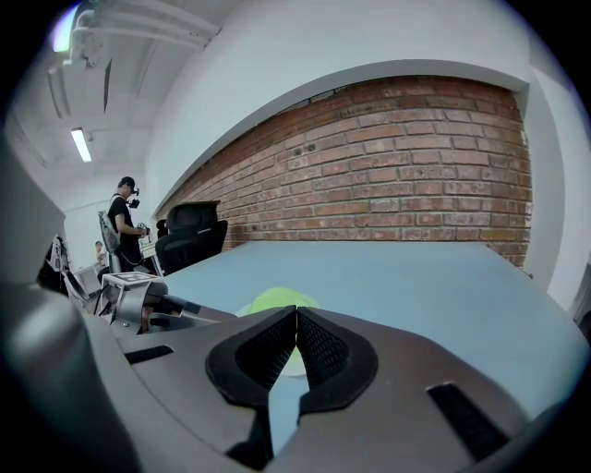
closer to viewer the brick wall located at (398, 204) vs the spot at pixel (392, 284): The spot at pixel (392, 284)
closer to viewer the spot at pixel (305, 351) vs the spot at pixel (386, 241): The spot at pixel (305, 351)
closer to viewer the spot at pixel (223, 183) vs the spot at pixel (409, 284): The spot at pixel (409, 284)
